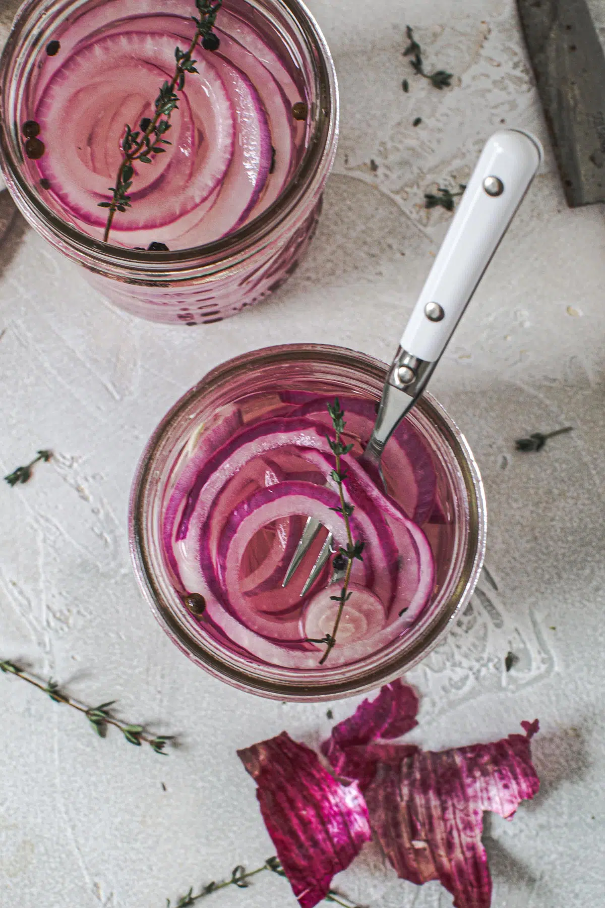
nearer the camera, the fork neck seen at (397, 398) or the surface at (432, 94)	The fork neck seen at (397, 398)
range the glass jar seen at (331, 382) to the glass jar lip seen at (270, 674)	3 inches
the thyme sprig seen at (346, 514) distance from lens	11 inches
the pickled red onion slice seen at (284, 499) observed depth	12 inches
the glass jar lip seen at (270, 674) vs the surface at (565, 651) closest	The glass jar lip seen at (270, 674)
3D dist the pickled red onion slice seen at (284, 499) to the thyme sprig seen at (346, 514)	1 inch
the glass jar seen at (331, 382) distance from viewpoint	12 inches
